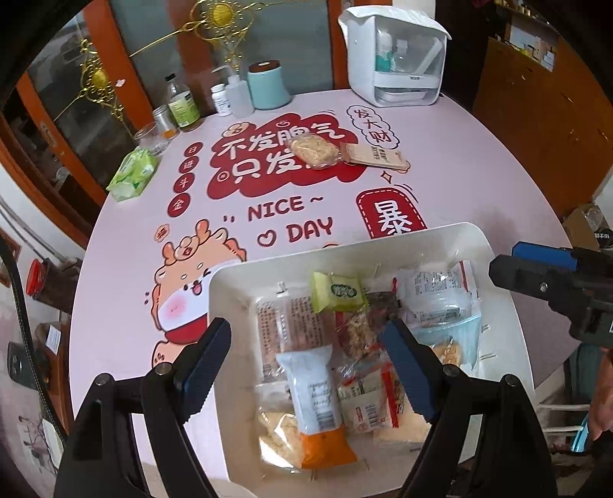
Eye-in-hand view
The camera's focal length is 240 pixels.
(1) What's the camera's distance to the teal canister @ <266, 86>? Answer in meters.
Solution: 0.488 meters.
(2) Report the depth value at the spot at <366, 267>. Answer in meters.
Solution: 0.269 meters.
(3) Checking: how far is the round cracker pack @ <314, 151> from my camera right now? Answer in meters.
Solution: 0.387 meters.
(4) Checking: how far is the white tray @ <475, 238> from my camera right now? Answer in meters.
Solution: 0.224 meters.
